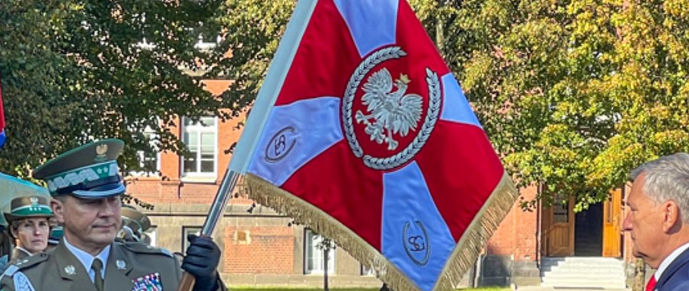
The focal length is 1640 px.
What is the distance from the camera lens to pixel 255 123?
6.05 meters

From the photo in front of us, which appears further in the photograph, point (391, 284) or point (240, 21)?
point (240, 21)

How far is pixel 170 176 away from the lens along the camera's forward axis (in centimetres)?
5072

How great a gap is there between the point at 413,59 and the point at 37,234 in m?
5.28

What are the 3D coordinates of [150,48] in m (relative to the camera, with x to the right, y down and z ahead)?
(-3.85, -1.92, 32.35)

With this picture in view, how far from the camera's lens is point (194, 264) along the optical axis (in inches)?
193

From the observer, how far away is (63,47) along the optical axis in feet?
96.8

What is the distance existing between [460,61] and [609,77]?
8.56 feet

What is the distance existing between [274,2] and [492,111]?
14.7 feet

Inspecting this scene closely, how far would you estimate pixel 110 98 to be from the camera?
3030cm

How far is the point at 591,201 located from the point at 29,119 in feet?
41.5

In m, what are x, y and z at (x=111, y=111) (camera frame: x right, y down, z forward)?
(-4.44, -0.65, 31.11)

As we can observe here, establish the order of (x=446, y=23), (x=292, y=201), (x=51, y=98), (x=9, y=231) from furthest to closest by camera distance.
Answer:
(x=446, y=23), (x=51, y=98), (x=9, y=231), (x=292, y=201)

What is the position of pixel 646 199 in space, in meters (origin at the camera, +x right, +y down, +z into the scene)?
(0.87, 0.15, 4.75)

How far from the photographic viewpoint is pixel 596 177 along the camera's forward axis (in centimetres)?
2863

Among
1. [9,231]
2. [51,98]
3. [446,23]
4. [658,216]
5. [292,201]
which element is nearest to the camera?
[658,216]

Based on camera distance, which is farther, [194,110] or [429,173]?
[194,110]

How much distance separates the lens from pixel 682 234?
4721mm

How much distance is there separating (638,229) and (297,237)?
149 ft

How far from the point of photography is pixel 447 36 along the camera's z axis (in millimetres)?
28996

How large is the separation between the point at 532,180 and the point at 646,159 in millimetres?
2309

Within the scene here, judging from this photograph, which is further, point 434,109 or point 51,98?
point 51,98

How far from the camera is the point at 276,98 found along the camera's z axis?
6.13 m
